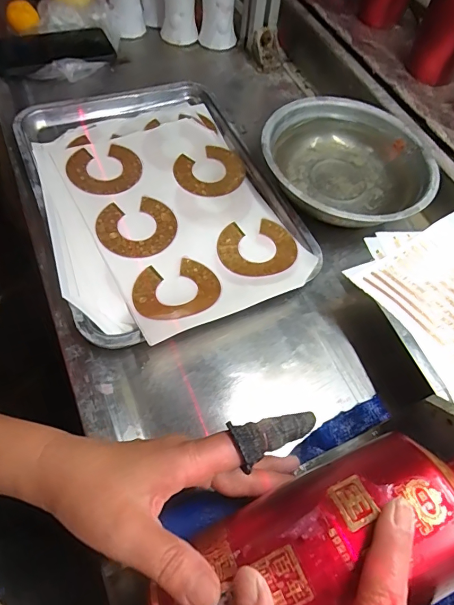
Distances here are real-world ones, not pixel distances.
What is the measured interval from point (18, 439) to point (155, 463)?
9.3cm

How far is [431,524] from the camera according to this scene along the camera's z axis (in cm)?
20.0

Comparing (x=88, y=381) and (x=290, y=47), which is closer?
(x=88, y=381)

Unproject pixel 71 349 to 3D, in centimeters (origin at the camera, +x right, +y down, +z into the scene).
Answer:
(-14.0, 4.2, 36.6)

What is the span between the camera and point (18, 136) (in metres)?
0.475

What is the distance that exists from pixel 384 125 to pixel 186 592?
531 mm

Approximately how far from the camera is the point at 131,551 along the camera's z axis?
0.202 meters

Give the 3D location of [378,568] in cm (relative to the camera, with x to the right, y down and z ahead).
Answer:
(6.9, 12.0, 18.4)

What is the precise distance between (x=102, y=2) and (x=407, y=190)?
20.80 inches

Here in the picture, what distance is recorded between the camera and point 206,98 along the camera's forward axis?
563 mm

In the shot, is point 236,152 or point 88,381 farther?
point 236,152

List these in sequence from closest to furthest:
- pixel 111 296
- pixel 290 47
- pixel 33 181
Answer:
pixel 111 296 → pixel 33 181 → pixel 290 47

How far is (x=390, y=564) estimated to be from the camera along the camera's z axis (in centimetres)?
18.4

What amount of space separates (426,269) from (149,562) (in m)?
0.336

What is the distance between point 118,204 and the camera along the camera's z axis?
459mm

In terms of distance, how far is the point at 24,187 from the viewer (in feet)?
1.491

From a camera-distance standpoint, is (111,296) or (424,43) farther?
(424,43)

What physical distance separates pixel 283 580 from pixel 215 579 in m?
0.033

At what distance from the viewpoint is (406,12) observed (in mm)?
667

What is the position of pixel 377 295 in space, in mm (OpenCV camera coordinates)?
(135, -6, 364)

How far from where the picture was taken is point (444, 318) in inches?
14.58

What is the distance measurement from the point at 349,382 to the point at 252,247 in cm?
17.0

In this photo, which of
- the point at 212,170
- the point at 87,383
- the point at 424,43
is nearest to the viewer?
the point at 87,383
